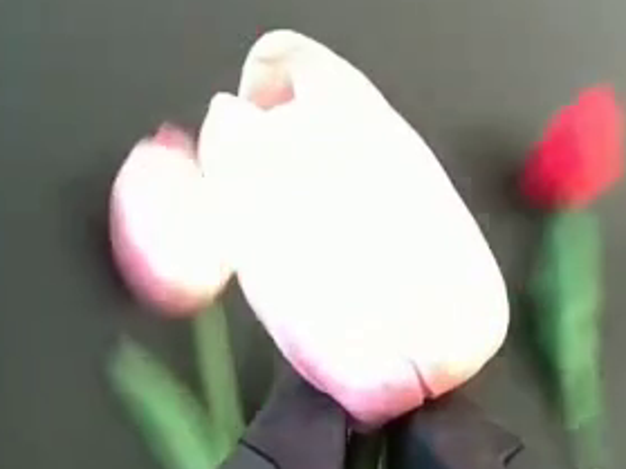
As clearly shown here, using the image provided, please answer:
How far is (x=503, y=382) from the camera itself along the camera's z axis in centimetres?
31.3

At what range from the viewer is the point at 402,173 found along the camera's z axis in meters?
0.091

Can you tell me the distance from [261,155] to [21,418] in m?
0.141

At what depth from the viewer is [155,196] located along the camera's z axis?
0.652 feet

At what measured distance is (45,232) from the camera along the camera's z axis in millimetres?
207

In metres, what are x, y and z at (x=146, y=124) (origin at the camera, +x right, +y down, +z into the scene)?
(-0.052, -0.034, 0.229)

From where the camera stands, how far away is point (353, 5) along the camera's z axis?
288mm

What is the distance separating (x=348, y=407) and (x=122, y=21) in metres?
0.181

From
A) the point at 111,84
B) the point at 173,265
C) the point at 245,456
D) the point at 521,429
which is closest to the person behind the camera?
the point at 245,456

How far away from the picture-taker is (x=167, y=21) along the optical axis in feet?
0.783

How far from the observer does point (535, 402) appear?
0.324 m

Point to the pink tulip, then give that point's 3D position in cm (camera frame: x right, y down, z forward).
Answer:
(346, 281), at (0.4, 0.6, 8.6)

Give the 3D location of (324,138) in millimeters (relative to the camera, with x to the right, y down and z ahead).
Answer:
(1, -12, 92)

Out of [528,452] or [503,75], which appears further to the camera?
[503,75]

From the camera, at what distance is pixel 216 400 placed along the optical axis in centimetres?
23.1

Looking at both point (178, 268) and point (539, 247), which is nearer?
point (178, 268)

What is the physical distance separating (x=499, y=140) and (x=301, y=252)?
0.261 meters
